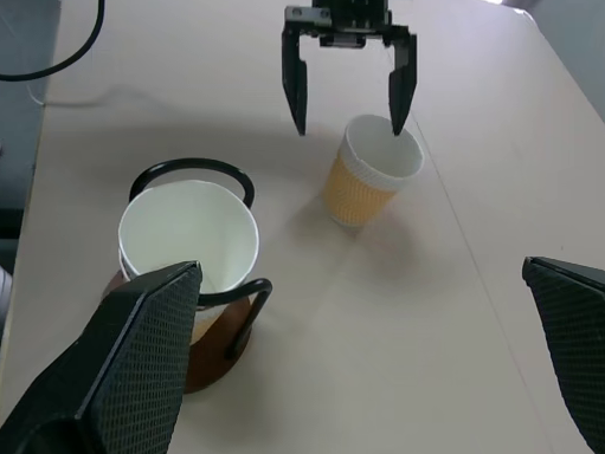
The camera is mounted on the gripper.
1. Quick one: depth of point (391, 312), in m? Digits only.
0.412
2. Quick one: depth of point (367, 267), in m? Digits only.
0.429
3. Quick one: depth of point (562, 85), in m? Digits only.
0.803
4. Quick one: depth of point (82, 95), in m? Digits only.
0.421
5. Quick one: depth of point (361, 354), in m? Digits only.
0.381
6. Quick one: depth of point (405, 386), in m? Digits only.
0.380
